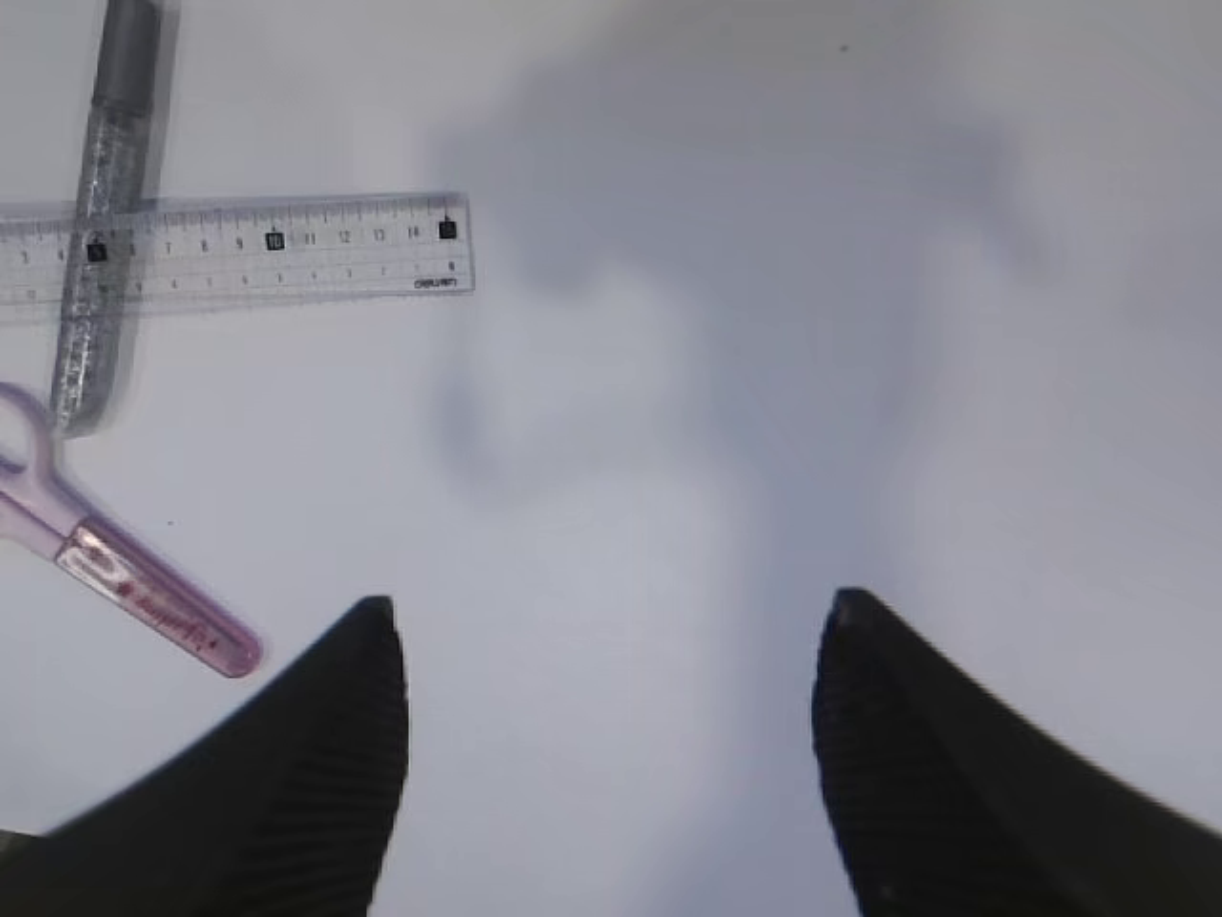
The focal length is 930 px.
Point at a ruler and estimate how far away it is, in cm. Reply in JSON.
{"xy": [205, 256], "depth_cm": 28.3}
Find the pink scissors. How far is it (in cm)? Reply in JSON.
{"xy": [44, 516], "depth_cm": 29.7}
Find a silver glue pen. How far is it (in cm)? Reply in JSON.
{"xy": [117, 138], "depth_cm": 27.3}
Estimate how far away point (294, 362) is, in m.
0.290
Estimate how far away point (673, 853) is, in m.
0.308
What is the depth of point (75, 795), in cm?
31.2
